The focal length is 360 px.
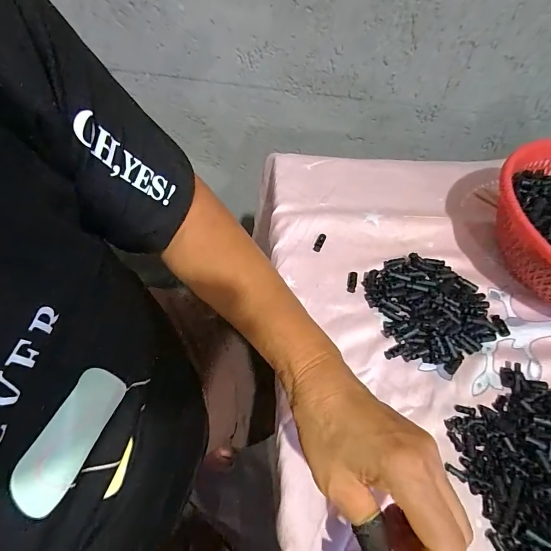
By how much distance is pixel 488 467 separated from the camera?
1.018 ft

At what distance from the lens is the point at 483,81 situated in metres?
0.70

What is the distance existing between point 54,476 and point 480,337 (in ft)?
1.29

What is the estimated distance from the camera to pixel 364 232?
457 millimetres

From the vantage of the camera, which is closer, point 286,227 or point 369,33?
point 286,227

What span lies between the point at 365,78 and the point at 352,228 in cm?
41.4

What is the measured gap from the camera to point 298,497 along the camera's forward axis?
292 mm

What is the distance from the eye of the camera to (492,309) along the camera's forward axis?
0.41 metres

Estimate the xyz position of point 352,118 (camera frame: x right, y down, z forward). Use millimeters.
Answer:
(167, -338, 771)

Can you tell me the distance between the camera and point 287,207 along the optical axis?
476 mm

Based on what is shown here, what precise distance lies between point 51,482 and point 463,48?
0.84 meters

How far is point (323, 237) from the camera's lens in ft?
1.46

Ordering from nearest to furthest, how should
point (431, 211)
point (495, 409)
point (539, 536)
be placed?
point (539, 536), point (495, 409), point (431, 211)

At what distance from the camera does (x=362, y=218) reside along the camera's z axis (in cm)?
46.5

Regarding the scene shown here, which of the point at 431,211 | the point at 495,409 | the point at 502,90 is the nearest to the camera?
the point at 495,409

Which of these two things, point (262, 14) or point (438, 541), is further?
point (262, 14)

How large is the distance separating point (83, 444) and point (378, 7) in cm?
73.2

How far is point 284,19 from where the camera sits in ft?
2.03

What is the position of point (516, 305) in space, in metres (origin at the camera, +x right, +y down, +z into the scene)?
(0.281, 0.035, 0.420)

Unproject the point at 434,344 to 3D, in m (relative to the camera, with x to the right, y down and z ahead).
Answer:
(0.164, 0.071, 0.370)

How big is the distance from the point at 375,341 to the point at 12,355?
1.018 ft

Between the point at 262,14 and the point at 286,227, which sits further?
the point at 262,14
